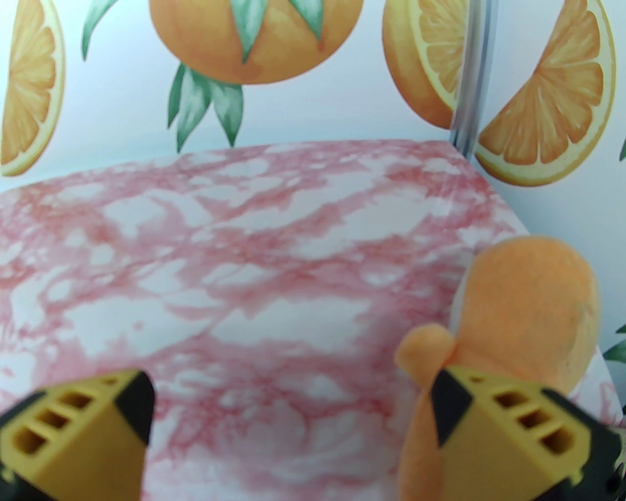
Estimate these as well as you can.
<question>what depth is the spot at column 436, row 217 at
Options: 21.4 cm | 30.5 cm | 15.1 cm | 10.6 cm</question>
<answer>30.5 cm</answer>
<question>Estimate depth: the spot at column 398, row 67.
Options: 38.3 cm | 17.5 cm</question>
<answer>38.3 cm</answer>
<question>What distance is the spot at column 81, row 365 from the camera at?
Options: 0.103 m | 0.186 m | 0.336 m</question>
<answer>0.186 m</answer>
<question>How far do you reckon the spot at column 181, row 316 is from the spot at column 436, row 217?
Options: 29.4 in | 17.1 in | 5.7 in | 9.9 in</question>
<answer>9.9 in</answer>
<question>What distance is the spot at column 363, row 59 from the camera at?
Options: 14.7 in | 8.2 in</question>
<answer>14.7 in</answer>
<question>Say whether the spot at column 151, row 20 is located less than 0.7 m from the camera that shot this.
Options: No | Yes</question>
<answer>Yes</answer>
